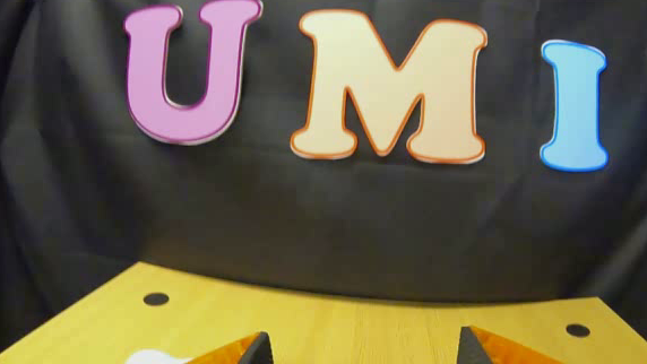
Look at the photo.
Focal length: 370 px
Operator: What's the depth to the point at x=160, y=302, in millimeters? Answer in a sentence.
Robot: The point at x=160, y=302 sits 631 millimeters from the camera.
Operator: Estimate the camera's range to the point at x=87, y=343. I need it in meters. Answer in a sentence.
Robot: Relative to the camera, the point at x=87, y=343 sits at a depth of 0.466 meters.
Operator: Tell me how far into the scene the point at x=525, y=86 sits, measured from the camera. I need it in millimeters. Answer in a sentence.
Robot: The distance between the lens and the point at x=525, y=86 is 582 millimeters.
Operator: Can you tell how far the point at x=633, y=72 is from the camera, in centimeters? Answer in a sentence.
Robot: The estimated depth of the point at x=633, y=72 from the camera is 54.4 centimeters.
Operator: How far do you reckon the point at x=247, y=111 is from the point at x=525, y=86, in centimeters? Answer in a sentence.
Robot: Measured point to point, the point at x=247, y=111 and the point at x=525, y=86 are 52.4 centimeters apart.
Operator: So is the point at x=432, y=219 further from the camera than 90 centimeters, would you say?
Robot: no
